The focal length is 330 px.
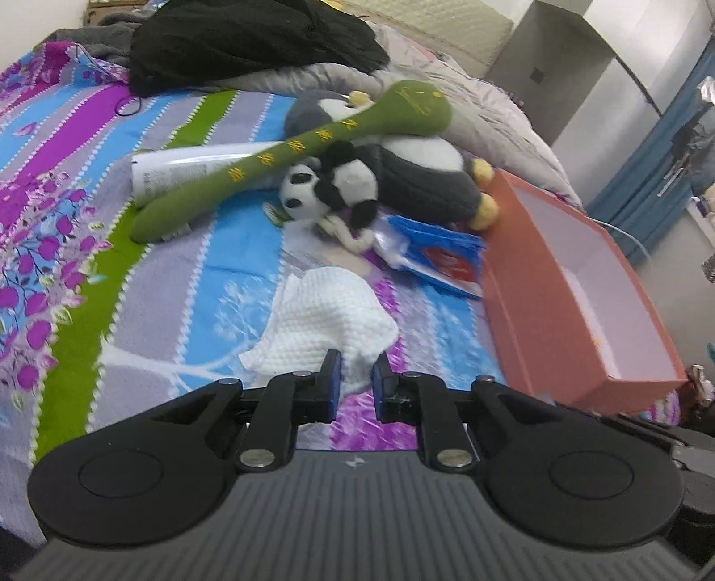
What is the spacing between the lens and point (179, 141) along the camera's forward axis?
1.227 ft

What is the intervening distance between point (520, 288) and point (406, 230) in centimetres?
14.9

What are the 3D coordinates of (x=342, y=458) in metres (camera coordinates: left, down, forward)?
(0.003, 0.035, 0.060)

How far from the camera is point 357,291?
176 mm

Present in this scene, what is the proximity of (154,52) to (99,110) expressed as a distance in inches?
5.53

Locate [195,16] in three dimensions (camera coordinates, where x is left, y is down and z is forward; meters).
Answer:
(0.283, -0.462, 0.395)

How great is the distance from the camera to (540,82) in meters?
1.74

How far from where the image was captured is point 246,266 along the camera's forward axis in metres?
0.31

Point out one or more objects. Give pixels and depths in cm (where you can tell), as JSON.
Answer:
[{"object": "panda plush", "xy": [330, 188], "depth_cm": 34.8}, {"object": "white tube", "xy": [187, 170], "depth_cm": 30.4}, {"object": "long green plush bat", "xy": [304, 151], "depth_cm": 34.7}, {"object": "box", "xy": [576, 291]}, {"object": "blue wipes packet", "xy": [438, 259], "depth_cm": 40.2}, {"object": "white knitted cloth", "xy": [328, 322], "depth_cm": 15.6}]

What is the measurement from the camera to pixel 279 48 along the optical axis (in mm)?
480

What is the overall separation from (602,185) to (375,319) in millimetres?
2660

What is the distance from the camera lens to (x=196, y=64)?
43.3 centimetres

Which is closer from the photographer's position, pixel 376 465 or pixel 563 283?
pixel 376 465

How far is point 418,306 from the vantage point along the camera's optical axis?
0.35 meters

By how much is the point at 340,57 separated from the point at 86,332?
0.64 metres

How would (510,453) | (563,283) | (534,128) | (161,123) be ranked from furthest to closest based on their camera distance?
(534,128) → (161,123) → (563,283) → (510,453)

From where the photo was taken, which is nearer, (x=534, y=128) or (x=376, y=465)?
(x=376, y=465)

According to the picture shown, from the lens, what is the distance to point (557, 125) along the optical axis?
1.64 metres
